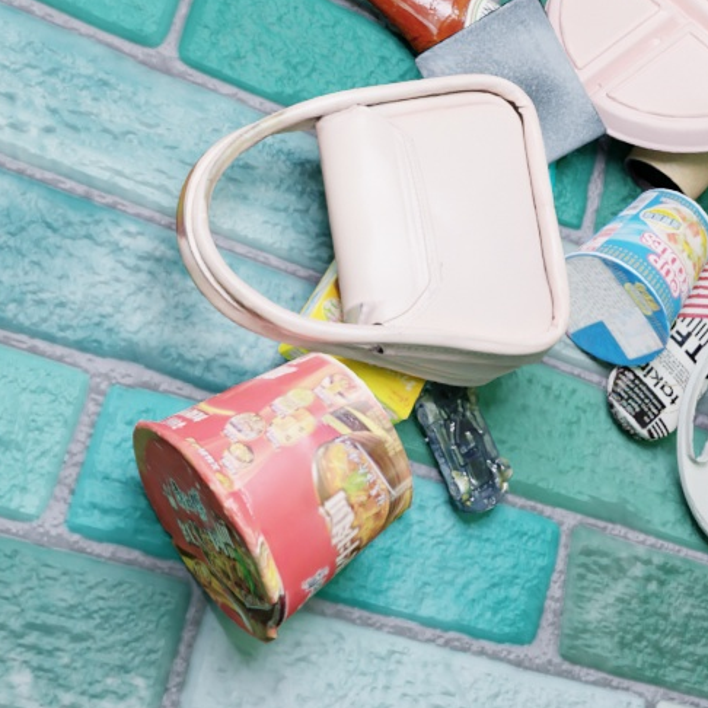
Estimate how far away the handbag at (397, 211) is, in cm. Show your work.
Edges: (176, 236), (561, 236)
Real span: about 23.6 cm
Apparent span = 561 - 176 = 385 px
Focal length: about 1340 px
Depth = focal length * real span / apparent span = 1340 * 23.6 / 385 = 82.1 cm
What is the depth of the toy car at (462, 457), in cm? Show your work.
Edges: (433, 382), (489, 511)
Real span: about 9.3 cm
Apparent span = sqrt((489 - 433)^2 + (511 - 382)^2) = 141 px
Depth = focal length * real span / apparent span = 1340 * 9.3 / 141 = 88.4 cm
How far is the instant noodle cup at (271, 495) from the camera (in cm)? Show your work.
Edges: (145, 421), (272, 640)
Real span: about 14.2 cm
Apparent span = sqrt((272 - 145)^2 + (640 - 421)^2) = 253 px
Depth = focal length * real span / apparent span = 1340 * 14.2 / 253 = 75.2 cm
